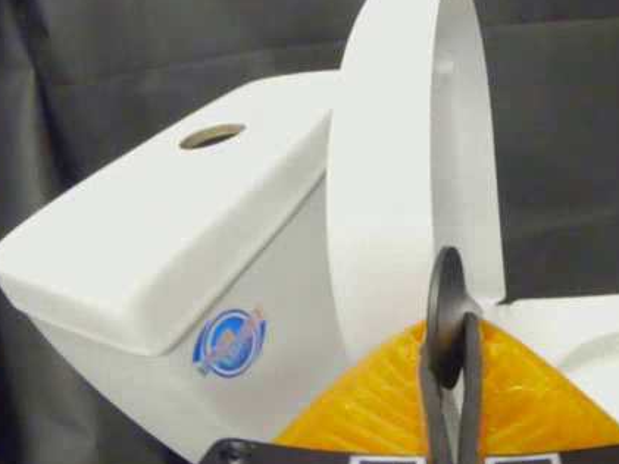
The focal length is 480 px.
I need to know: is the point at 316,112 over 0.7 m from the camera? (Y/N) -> N
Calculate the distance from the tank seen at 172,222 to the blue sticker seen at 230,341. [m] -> approx. 0.073 m
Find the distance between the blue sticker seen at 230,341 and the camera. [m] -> approx. 0.244 m
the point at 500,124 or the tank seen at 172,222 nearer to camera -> the tank seen at 172,222
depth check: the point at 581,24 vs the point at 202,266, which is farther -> the point at 581,24
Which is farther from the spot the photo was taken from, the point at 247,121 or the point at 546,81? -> the point at 546,81
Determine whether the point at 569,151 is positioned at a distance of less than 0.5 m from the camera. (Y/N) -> N
